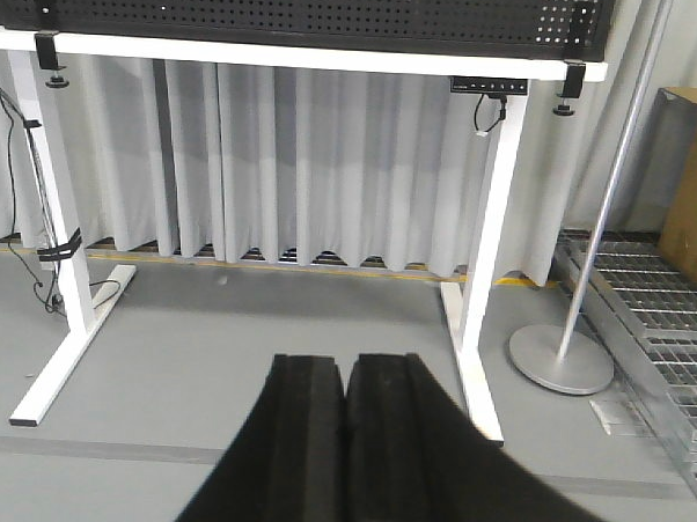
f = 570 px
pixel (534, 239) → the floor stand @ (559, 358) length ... 0.47 m
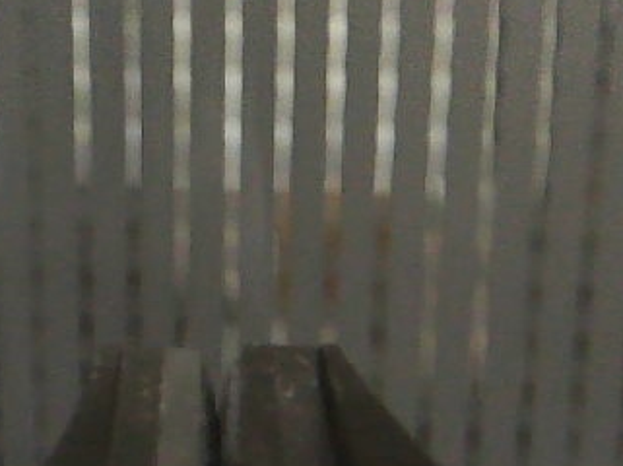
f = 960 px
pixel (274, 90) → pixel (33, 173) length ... 0.08 m
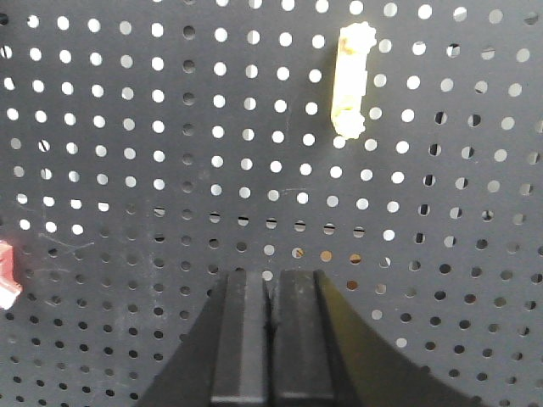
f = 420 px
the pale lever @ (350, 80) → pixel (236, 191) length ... 0.08 m
